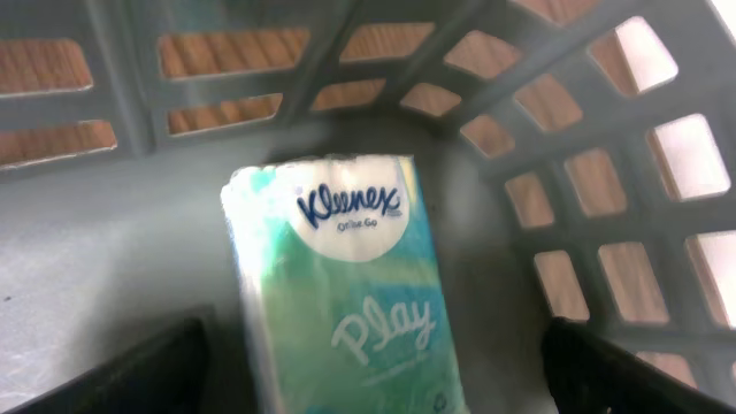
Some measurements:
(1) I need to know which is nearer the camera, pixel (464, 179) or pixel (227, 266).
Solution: pixel (227, 266)
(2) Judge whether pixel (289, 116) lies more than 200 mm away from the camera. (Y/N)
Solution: N
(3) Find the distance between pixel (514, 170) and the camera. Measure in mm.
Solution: 133
